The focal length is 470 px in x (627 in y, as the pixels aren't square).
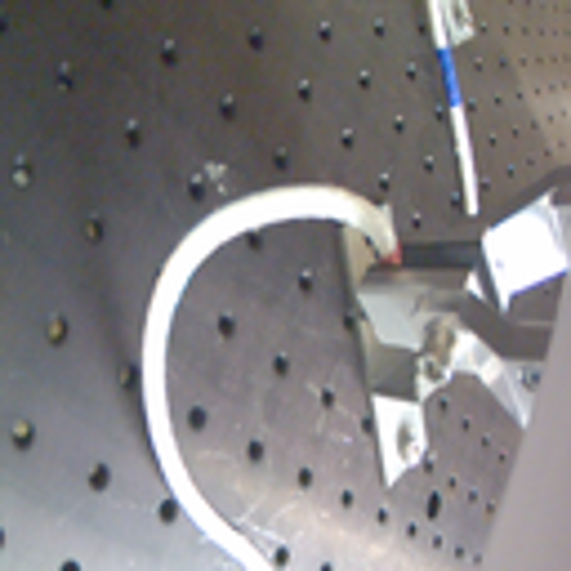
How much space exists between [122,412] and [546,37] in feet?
1.190

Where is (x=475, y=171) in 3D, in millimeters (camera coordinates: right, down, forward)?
(106, -46, 240)

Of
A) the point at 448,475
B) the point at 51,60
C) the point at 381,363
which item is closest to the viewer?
the point at 51,60

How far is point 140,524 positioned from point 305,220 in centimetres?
9.7

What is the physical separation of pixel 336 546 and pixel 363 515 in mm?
16

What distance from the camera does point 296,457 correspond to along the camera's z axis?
16.6 cm

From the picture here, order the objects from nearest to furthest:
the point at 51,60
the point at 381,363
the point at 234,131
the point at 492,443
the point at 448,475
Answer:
the point at 51,60, the point at 234,131, the point at 381,363, the point at 448,475, the point at 492,443

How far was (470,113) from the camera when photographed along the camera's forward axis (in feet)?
0.788

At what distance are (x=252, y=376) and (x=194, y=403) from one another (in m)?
0.022

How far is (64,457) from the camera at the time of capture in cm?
12.0

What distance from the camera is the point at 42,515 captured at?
4.54 inches

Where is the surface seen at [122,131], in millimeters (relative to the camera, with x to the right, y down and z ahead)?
(-47, -34, 132)

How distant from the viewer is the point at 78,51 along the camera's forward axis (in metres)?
0.124

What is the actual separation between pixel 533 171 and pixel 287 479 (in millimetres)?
236

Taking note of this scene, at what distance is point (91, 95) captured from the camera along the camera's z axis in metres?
0.126

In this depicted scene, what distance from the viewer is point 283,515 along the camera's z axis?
162mm

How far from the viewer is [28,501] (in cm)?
11.3

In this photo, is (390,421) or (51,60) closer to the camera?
(51,60)

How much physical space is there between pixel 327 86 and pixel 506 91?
157 mm

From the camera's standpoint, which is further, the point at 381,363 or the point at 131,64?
the point at 381,363

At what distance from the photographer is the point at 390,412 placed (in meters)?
0.191

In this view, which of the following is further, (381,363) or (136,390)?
(381,363)

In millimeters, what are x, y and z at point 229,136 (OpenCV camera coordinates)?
(-17, -37, 153)
